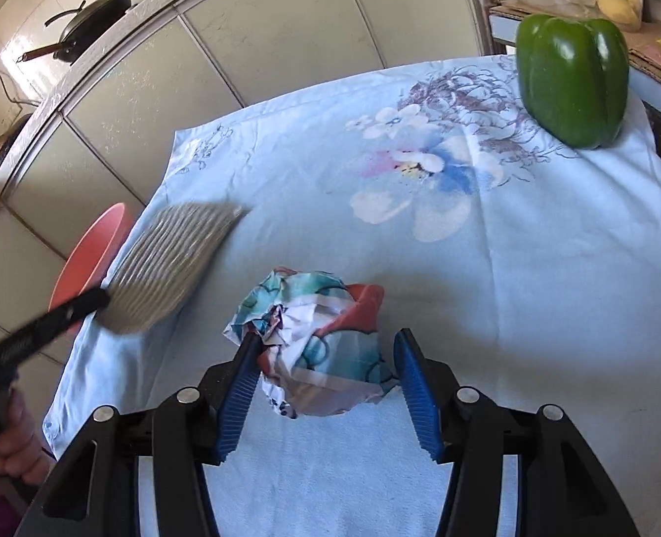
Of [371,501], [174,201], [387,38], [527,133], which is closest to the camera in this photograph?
[371,501]

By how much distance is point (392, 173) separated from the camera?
0.617ft

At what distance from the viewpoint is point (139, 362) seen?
18.8 centimetres

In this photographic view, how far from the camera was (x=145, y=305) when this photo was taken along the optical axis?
0.180 meters

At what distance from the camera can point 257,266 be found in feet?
0.626

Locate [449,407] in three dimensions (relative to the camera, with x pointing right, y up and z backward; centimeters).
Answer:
(3.2, -3.8, -7.2)

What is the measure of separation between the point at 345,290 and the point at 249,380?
0.048 meters

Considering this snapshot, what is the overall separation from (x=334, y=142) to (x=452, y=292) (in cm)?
16.2

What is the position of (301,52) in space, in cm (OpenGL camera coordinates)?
(-7.2, 53.8, -61.7)

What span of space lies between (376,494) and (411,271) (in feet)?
0.340

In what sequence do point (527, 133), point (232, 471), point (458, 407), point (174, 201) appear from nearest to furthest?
1. point (458, 407)
2. point (232, 471)
3. point (527, 133)
4. point (174, 201)

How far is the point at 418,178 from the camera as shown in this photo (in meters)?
0.177

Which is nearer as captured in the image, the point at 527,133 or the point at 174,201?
the point at 527,133

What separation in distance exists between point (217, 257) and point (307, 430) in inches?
5.61

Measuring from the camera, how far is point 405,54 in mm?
692

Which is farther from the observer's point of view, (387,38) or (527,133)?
(387,38)

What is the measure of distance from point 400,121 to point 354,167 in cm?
5.9

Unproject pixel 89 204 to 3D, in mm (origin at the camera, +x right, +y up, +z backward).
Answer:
(-706, 182, -669)

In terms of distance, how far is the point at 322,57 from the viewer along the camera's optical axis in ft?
2.106

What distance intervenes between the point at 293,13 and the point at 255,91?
23.0 cm

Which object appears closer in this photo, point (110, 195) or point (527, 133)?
point (527, 133)

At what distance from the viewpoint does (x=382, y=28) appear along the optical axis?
0.619m

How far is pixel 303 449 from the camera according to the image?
0.383ft
